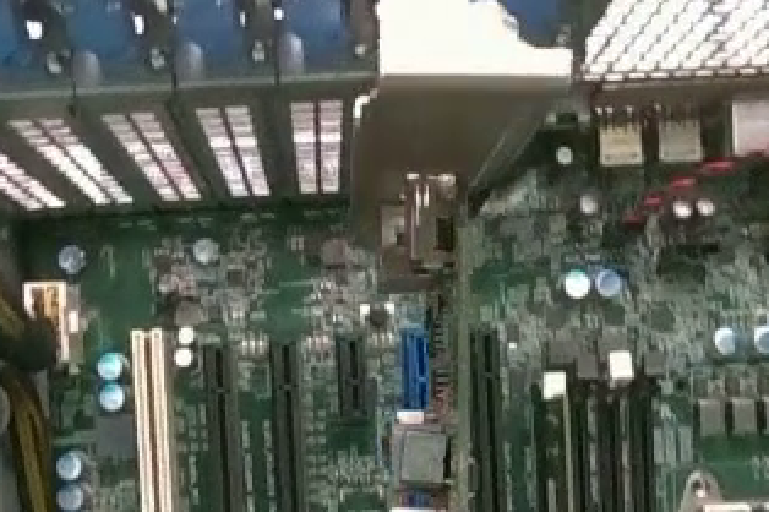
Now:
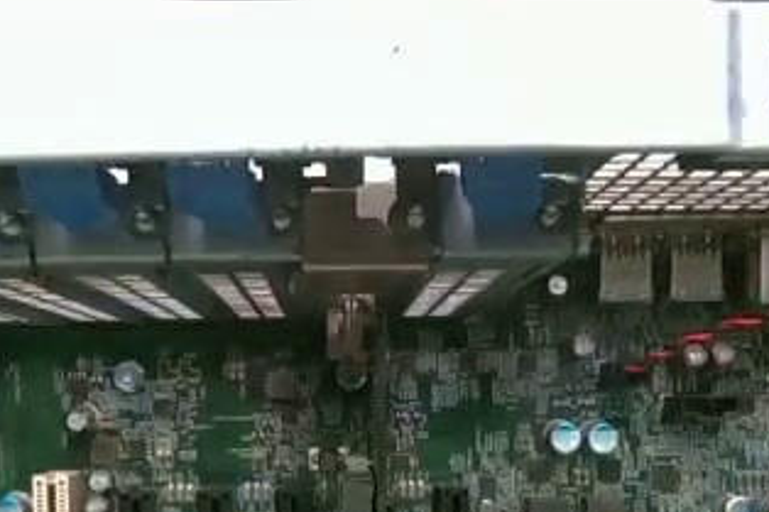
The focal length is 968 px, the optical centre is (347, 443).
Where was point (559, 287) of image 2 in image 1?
[566, 157]
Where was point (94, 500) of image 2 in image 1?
[182, 352]
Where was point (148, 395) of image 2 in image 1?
[222, 267]
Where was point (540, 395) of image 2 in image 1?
[553, 253]
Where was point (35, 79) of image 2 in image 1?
out of view
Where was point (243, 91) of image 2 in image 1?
out of view
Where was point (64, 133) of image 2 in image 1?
out of view
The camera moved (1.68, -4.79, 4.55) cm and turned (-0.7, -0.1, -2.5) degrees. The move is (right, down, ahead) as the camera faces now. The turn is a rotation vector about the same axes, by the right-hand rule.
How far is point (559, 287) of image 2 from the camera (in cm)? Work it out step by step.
In image 1: (566, 157)
Lens distortion: small
Corrected for the turn = (566, 157) rotated by (0.7, 0.1, 2.5) degrees = (581, 154)
Shift in y = 154 - 287 = -133 px
Pixels from centre = 154 - 443 = -289 px
Depth = (focal length * move down - pixels from centre * move ahead) / shift = (968 * (-4.79) - (-289) * 4.55) / (-133) = (-4636.72 - (-1314.95)) / (-133) = -3321.77 / (-133) = 25.0 cm
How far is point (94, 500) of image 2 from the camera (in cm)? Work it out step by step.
In image 1: (182, 352)
Lens distortion: small
Corrected for the turn = (182, 352) rotated by (0.7, 0.1, 2.5) degrees = (188, 333)
Shift in y = 333 - 500 = -167 px
Pixels from centre = 333 - 443 = -110 px
Depth = (focal length * move down - pixels from centre * move ahead) / shift = (968 * (-4.79) - (-110) * 4.55) / (-167) = (-4636.72 - (-500.5)) / (-167) = -4136.22 / (-167) = 24.8 cm
